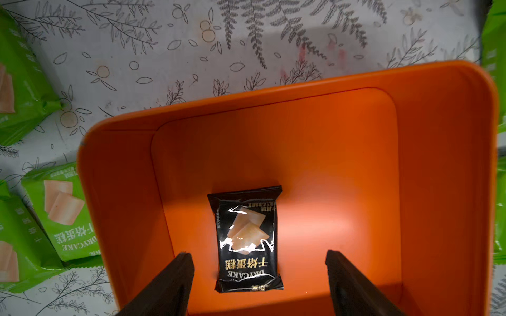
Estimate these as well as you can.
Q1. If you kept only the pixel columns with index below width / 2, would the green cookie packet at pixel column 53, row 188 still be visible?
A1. yes

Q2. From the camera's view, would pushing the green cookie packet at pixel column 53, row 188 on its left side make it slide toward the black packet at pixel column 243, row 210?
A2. yes

